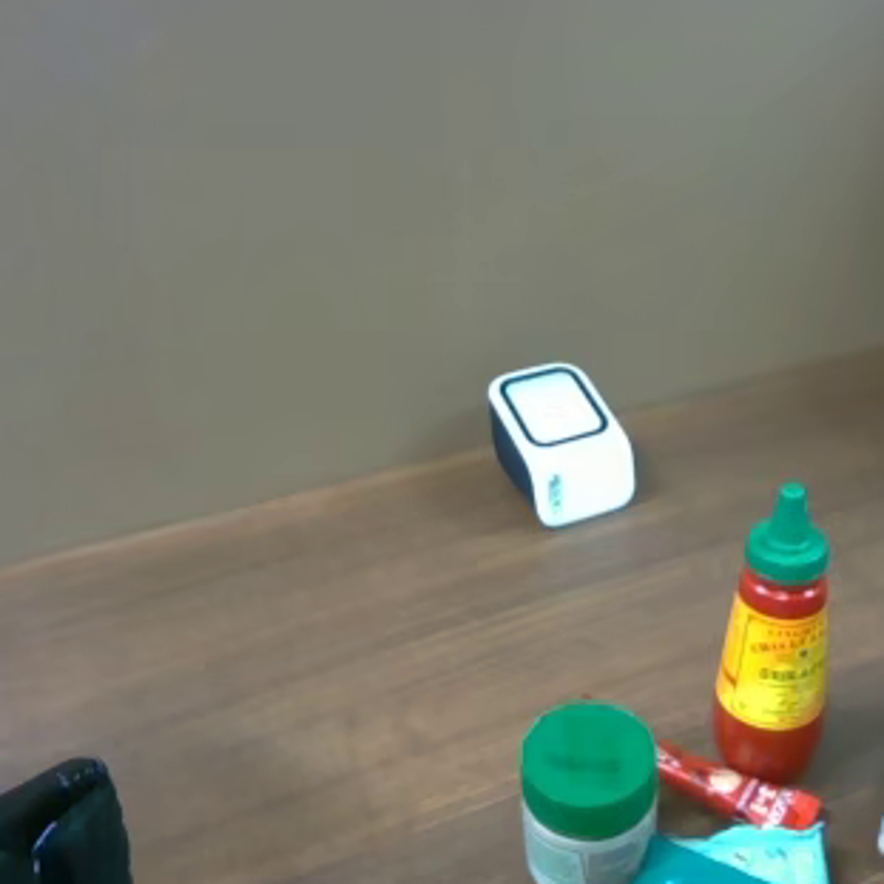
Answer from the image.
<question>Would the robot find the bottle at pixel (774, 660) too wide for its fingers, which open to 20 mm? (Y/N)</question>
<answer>Y</answer>
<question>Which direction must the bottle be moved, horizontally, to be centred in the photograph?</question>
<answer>left</answer>
